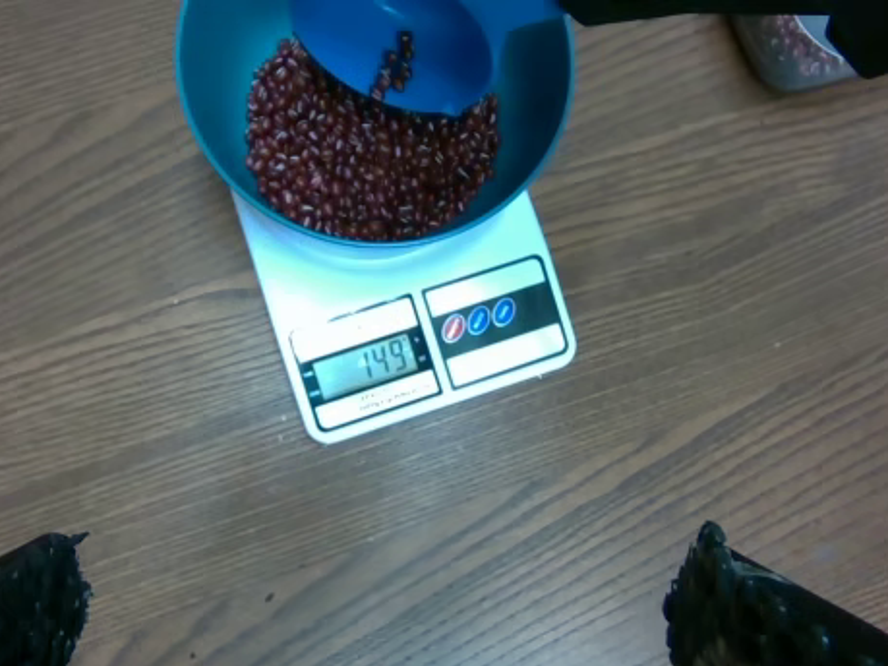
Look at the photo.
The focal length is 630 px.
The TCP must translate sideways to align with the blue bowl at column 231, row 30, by 3 inches left.
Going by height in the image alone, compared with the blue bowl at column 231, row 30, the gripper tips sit lower.
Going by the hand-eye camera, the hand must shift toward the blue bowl up.
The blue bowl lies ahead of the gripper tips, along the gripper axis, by 10 inches.
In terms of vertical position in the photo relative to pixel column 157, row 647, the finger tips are further up.
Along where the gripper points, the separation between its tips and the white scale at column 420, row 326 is 9 inches.
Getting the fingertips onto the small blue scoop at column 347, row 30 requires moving 1 inch left, 3 inches up and 10 inches forward.
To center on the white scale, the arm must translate right.
